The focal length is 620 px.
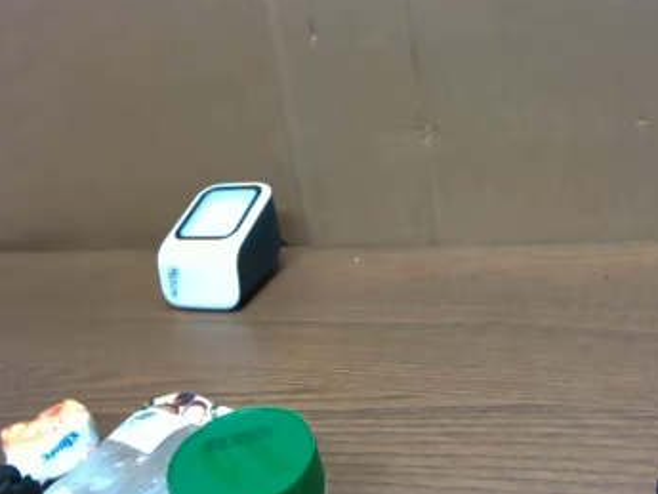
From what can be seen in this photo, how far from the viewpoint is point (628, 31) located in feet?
1.663

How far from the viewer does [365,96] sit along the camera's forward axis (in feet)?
2.021

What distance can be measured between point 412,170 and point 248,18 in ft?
0.732

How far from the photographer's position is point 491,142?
1.926 ft

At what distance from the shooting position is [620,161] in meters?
0.549

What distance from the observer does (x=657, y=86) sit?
0.515 metres

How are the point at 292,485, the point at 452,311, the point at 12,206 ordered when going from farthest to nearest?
the point at 12,206, the point at 452,311, the point at 292,485

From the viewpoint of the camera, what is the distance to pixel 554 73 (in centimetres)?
54.2

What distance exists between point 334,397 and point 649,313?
9.70 inches

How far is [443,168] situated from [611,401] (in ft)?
0.995

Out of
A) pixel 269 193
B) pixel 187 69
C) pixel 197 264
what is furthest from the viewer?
pixel 187 69

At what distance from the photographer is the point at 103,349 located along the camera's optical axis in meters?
0.562

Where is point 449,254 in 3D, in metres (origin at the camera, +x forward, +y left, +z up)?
(0.619, -0.121, -0.008)

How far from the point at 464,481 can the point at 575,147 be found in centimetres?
34.9

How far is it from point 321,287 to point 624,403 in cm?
30.4

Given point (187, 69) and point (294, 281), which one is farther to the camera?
point (187, 69)

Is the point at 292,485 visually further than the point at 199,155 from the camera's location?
No

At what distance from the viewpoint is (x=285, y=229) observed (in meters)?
0.717

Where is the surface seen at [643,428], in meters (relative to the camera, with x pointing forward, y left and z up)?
(0.347, -0.184, -0.106)

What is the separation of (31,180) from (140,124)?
211 millimetres

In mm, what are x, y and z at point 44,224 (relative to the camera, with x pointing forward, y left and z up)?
(866, 388, 30)

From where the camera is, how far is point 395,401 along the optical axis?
1.364ft

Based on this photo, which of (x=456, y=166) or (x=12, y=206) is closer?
(x=456, y=166)
